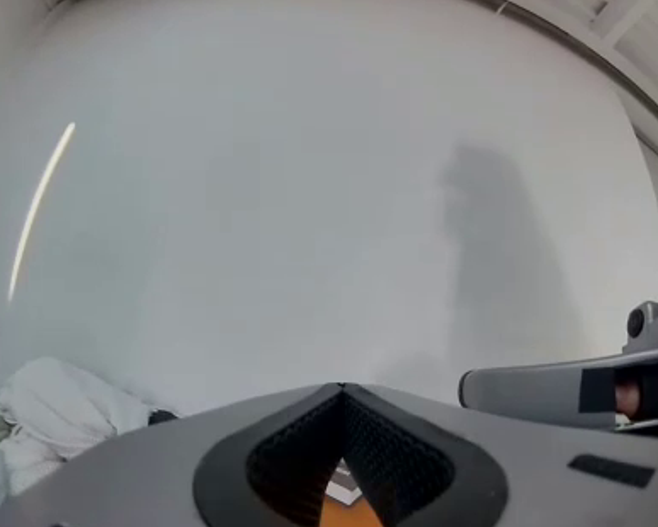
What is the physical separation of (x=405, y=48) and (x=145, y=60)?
1012 millimetres

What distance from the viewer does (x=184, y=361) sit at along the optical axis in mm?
531

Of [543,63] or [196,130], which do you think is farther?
[543,63]

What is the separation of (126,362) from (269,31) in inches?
46.50

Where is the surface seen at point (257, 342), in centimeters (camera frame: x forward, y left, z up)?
(54.7, 15.9, -17.5)

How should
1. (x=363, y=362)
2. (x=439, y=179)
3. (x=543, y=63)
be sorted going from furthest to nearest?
(x=543, y=63) > (x=439, y=179) > (x=363, y=362)

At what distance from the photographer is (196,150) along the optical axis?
0.643 meters

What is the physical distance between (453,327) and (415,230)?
255 millimetres

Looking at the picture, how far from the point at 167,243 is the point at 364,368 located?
560mm

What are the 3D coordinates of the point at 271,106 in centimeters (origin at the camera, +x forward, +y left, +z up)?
(68.2, 17.4, 46.4)

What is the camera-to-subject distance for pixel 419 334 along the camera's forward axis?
56.2 centimetres

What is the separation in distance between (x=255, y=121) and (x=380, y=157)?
0.368 meters

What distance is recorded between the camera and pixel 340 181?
0.635 m

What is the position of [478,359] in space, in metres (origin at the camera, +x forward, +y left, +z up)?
(0.552, -0.365, -0.238)

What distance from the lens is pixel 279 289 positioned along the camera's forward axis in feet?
1.882

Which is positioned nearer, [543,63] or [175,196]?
[175,196]

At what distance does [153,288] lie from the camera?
56.3cm

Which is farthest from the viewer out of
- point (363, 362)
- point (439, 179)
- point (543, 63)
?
point (543, 63)

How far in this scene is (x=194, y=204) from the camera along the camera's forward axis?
24.00 inches

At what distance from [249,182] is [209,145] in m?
0.179

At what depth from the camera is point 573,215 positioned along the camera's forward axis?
0.651 m

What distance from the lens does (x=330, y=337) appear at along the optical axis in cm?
55.5

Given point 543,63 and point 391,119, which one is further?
point 543,63
